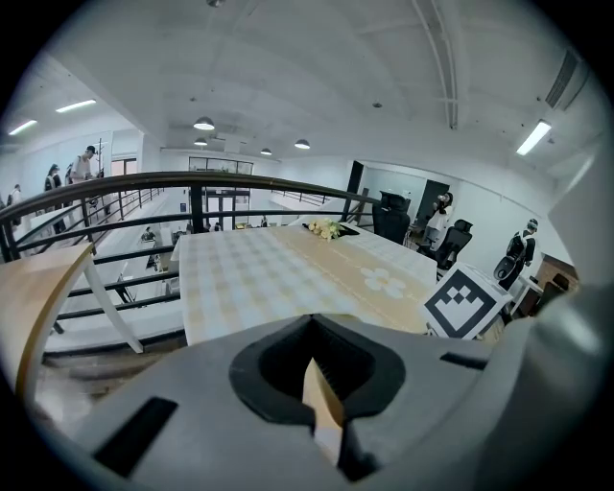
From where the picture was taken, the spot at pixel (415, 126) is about 270cm away.
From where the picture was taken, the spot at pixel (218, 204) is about 673cm away.
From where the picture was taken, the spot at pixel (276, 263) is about 47cm away.
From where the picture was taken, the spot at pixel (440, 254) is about 186cm away.
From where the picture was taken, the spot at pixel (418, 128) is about 267cm away.
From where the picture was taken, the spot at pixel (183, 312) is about 22cm away.
